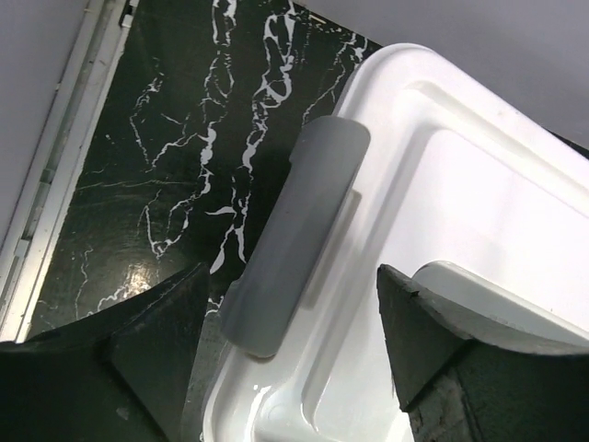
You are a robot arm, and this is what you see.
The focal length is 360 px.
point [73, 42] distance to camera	30 cm
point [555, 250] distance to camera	19 cm
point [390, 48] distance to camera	16 cm
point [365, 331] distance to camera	16 cm
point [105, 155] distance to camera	27 cm
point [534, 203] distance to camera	19 cm
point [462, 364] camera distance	7 cm
